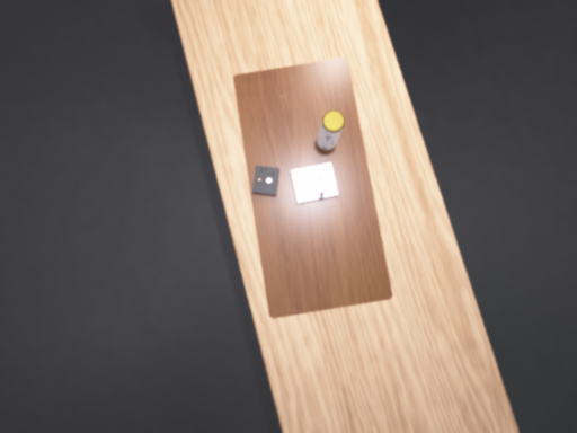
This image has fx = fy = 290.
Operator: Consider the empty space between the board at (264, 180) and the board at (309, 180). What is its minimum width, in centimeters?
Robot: 3.1 cm
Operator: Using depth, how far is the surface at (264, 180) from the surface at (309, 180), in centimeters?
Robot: 12.1 cm
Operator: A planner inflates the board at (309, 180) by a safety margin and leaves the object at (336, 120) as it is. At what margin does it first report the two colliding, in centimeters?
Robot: 3.8 cm
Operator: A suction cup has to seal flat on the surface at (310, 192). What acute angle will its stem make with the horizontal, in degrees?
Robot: 90°
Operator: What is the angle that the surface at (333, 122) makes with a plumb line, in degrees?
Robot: 89°
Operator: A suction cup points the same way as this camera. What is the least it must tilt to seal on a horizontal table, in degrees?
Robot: 5°
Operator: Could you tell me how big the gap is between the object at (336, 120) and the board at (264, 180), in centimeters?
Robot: 12.6 cm
